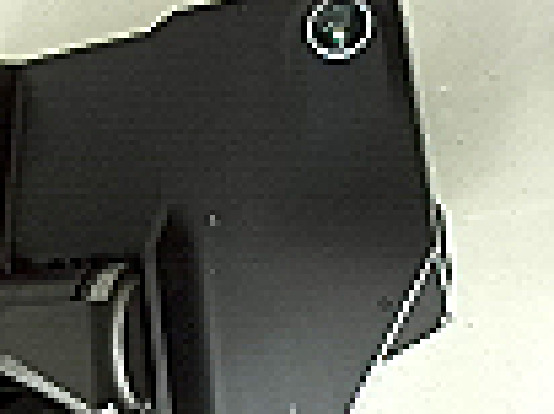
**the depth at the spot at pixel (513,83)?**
0.668 meters

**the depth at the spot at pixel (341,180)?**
0.409 meters

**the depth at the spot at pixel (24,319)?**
0.275 meters

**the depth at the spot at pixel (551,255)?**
0.653 meters

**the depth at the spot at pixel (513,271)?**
0.656 meters

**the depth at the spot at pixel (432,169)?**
0.673 meters

